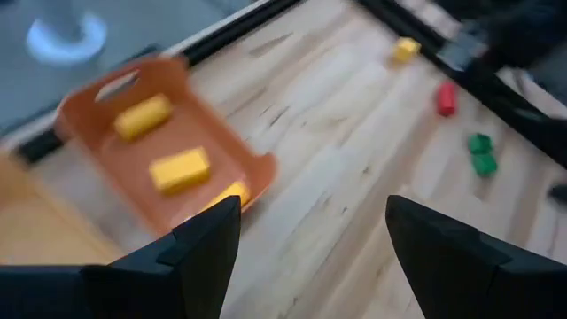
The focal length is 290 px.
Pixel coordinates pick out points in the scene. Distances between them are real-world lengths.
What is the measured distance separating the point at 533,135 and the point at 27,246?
0.813 meters

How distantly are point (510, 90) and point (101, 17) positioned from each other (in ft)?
5.677

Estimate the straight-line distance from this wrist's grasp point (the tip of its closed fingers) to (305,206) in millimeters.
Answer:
279

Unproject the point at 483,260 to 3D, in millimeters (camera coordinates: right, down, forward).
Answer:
(43, 21, 62)

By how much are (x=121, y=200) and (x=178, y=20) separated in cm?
152.6

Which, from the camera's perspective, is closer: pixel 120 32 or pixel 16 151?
pixel 16 151

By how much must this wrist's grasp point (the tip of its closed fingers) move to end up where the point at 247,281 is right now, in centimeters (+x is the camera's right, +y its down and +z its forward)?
(-5.4, 11.7, 21.8)

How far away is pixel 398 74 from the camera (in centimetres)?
55.1

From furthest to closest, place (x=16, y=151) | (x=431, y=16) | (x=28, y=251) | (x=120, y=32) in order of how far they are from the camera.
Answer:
(x=120, y=32)
(x=431, y=16)
(x=16, y=151)
(x=28, y=251)

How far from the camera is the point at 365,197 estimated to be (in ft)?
1.368

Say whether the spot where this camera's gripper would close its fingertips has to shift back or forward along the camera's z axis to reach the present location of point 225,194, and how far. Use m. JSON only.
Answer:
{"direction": "forward", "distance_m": 0.224}

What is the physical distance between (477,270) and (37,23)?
1701 mm

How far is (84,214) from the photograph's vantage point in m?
0.312

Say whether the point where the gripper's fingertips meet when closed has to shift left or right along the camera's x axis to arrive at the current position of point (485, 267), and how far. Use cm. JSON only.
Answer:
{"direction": "right", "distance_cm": 3.2}

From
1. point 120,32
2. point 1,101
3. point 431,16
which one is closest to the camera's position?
point 431,16

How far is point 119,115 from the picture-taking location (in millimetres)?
338

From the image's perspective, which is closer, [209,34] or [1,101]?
[209,34]

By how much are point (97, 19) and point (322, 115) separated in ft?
4.988

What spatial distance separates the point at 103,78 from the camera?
0.298 meters

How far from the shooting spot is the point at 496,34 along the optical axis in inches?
19.48

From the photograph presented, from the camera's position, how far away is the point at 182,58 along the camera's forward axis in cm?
41.2

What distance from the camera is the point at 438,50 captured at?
59.0 centimetres

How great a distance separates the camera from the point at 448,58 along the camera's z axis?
584mm

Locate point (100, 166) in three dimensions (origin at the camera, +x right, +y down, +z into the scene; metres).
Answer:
(-0.214, 0.004, 0.329)

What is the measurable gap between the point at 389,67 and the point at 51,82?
1.382 metres

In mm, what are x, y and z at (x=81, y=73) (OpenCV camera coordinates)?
(-916, -399, 1269)

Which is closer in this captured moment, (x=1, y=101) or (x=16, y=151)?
(x=16, y=151)
